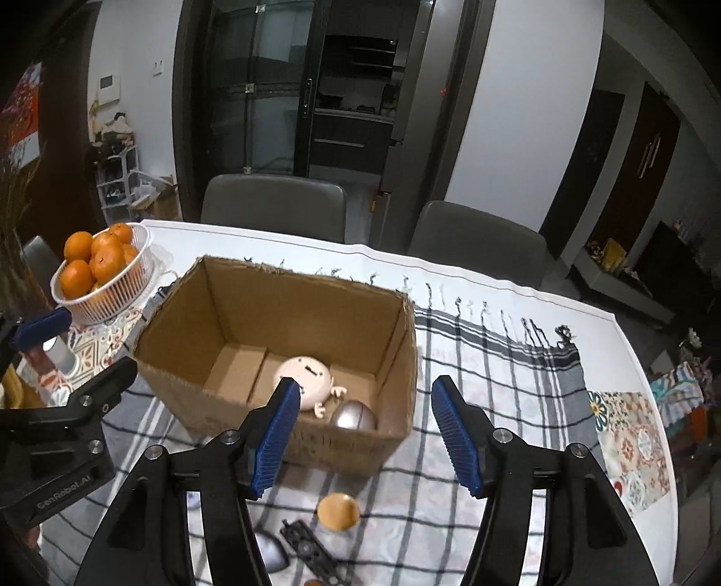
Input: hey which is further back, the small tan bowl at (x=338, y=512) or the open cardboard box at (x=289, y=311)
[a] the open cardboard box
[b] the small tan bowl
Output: a
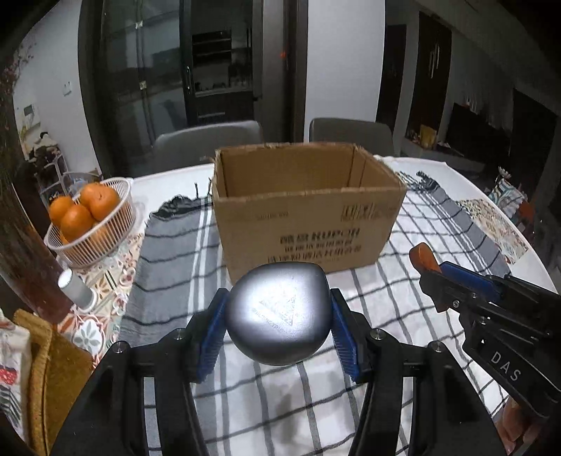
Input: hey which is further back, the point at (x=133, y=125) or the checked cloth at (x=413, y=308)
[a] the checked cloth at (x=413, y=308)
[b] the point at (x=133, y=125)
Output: b
